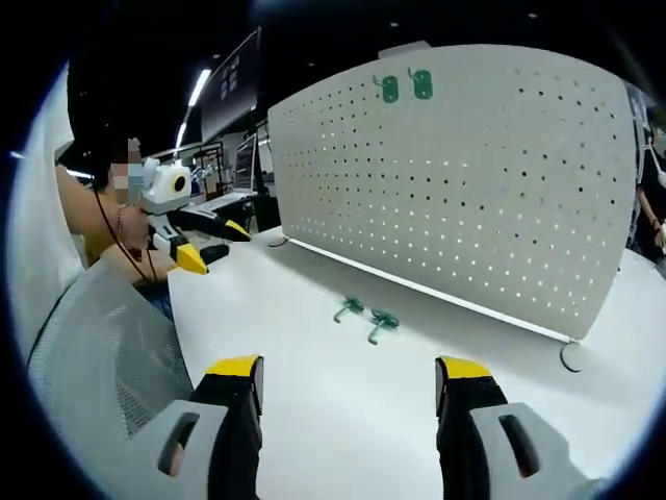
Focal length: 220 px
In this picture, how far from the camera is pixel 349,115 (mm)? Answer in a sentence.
Along the camera's viewing axis, pixel 349,115 is 313 millimetres out.
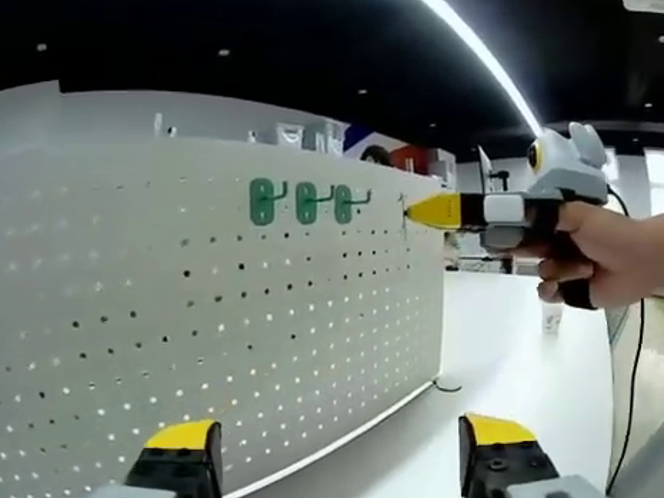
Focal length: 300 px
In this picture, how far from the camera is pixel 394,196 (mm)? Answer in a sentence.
Along the camera's viewing axis, pixel 394,196 is 414 millimetres out.
